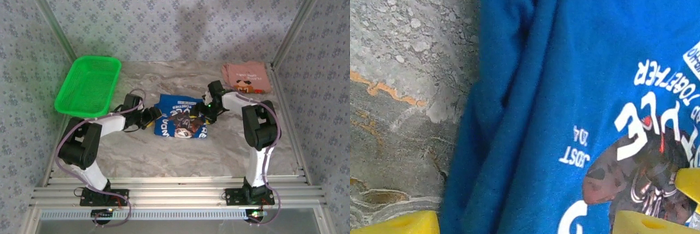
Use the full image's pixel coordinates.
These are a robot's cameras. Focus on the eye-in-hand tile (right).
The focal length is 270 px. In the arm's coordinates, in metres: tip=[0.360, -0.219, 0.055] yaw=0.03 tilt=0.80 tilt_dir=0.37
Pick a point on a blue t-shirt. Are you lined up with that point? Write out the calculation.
Blue t-shirt: pixel (608, 40)
Where the gripper would land if lowered straight down: (496, 209)
Offset right in the picture ≈ 0.061 m
Offset up in the picture ≈ 0.065 m
Picture right, in the arm's axes = (cos(yaw), sin(yaw)) = (cos(0.03), sin(0.03)) = (1.000, 0.030)
Picture up, in the arm's axes = (-sin(yaw), cos(yaw)) = (-0.030, 1.000)
Move = offset right × picture right + offset up × picture up = 0.061 × (1.000, 0.030) + 0.065 × (-0.030, 1.000) = (0.059, 0.067) m
New position = tip + move = (0.360, -0.219) + (0.059, 0.067) = (0.419, -0.152) m
Distance to move = √(0.059² + 0.067²) = 0.089 m
Lined up (within 0.02 m)? 0.089 ≥ 0.02, so no
